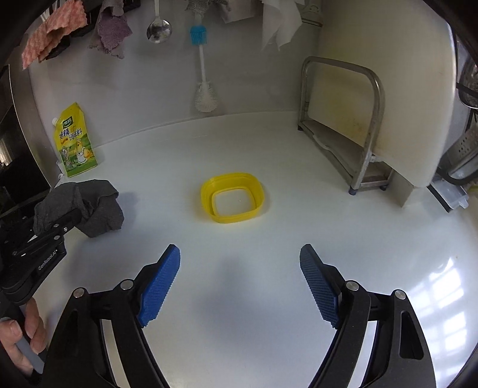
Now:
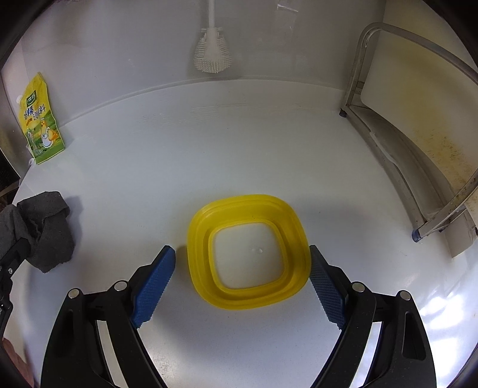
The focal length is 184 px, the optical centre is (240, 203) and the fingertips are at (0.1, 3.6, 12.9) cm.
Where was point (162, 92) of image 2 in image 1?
[173, 126]
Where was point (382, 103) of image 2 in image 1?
[319, 113]
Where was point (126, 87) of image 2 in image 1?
[146, 121]
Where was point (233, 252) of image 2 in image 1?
[226, 202]
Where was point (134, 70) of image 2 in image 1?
[153, 110]
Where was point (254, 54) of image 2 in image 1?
[233, 97]
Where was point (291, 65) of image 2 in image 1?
[258, 101]
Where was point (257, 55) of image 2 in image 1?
[235, 97]
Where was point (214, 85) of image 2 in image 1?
[208, 120]
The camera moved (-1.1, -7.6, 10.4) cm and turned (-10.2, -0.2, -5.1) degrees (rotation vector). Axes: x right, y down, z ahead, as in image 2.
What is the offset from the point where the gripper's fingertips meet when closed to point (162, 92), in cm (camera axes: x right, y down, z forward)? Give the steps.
In image 1: (173, 126)
Lens distortion: too large to triangulate
Depth by eye ≈ 20.4 cm
Right of the camera ≈ -10.7 cm
Down from the camera ≈ -15.3 cm
Offset = (right, down, depth) - fingertips = (-10.7, -15.3, 20.4) - (0.1, 3.6, 12.9) = (-10.8, -18.9, 7.5) cm
Would closing now pinch that exact spot? no
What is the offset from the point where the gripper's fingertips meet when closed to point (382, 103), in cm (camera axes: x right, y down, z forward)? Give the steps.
In image 1: (319, 113)
Lens distortion: too large to triangulate
Depth by eye ≈ 14.6 cm
Right of the camera ≈ 17.2 cm
Down from the camera ≈ -12.1 cm
Offset = (right, down, depth) - fingertips = (17.2, -12.1, 14.6) - (0.1, 3.6, 12.9) = (17.1, -15.7, 1.7) cm
Would closing now pinch that exact spot? no
